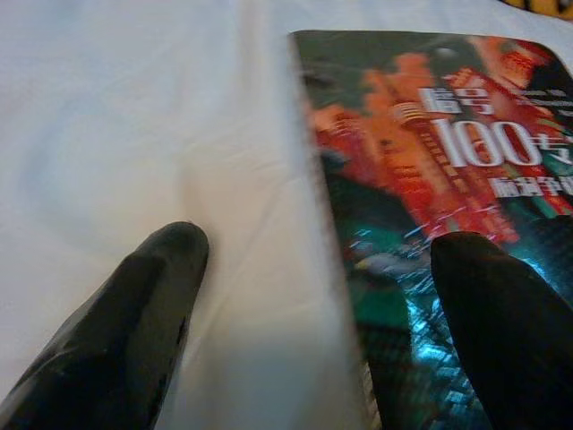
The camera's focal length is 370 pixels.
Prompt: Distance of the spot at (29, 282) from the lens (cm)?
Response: 10.1

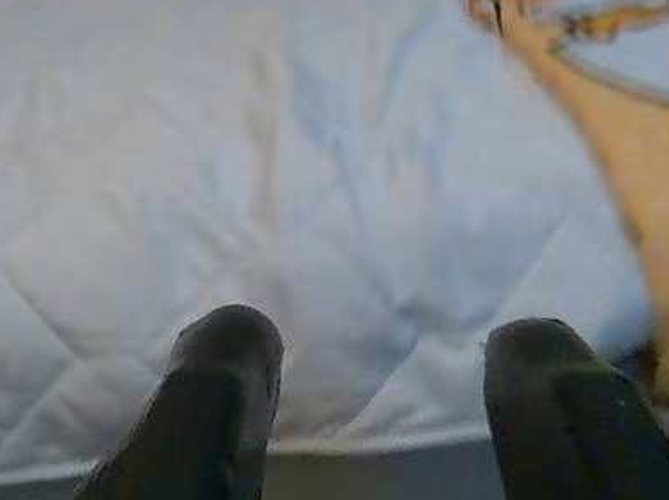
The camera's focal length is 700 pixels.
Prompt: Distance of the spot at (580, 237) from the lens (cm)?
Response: 38.1

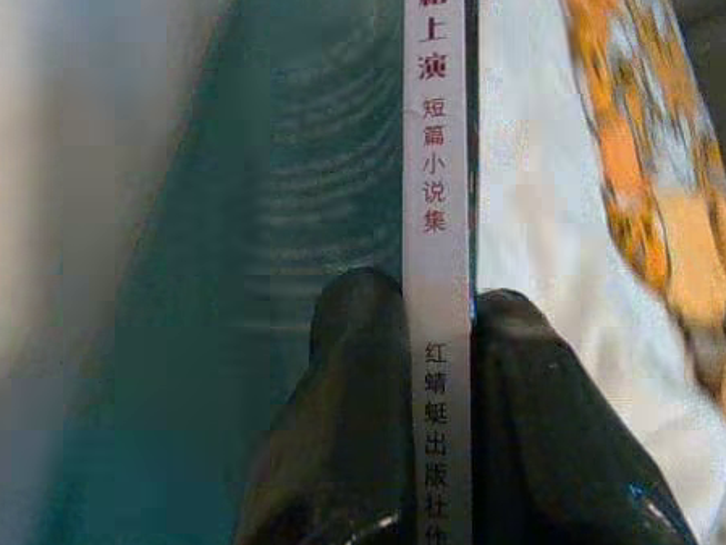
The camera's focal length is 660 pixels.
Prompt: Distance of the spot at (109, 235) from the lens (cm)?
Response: 16.2

